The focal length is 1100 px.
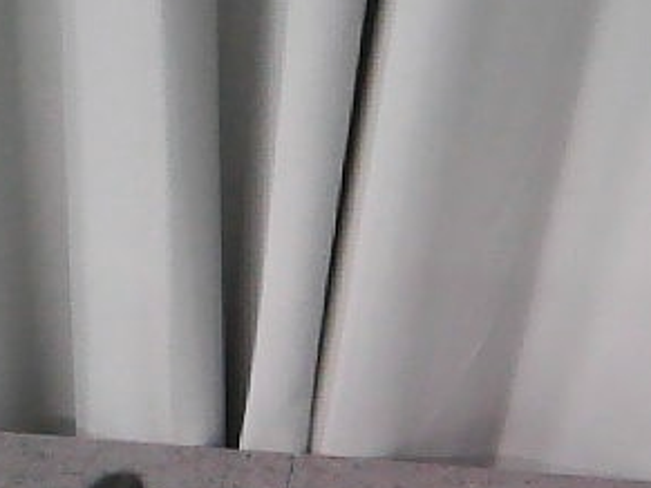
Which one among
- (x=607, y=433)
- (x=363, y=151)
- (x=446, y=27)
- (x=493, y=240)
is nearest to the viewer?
(x=446, y=27)

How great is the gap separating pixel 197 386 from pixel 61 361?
99mm

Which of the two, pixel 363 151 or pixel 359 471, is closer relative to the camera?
pixel 363 151

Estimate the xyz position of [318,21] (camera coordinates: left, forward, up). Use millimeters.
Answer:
(3, 531, 107)

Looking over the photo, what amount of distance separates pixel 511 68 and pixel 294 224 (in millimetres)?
141

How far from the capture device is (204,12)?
544 mm

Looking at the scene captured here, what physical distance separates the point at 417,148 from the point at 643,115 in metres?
0.124

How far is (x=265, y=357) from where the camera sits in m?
0.642

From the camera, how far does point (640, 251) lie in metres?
0.608

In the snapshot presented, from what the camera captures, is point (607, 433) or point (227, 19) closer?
point (227, 19)

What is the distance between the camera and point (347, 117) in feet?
1.853

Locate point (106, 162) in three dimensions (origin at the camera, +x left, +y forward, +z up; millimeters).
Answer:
(114, 593, 43)

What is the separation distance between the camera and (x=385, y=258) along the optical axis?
1.962 ft

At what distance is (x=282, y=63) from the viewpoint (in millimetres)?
547

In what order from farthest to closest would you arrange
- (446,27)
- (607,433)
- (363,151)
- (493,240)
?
1. (607,433)
2. (493,240)
3. (363,151)
4. (446,27)

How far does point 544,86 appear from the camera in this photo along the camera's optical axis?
1.899ft

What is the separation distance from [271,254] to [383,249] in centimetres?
6.1

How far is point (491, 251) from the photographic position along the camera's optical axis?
0.625m

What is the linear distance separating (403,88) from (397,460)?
0.250m

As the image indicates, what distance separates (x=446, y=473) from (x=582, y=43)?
26.7 centimetres

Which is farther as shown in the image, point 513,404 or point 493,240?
point 513,404

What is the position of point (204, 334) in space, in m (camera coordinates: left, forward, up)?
(0.069, 0.639, -0.052)

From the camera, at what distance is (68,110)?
596mm
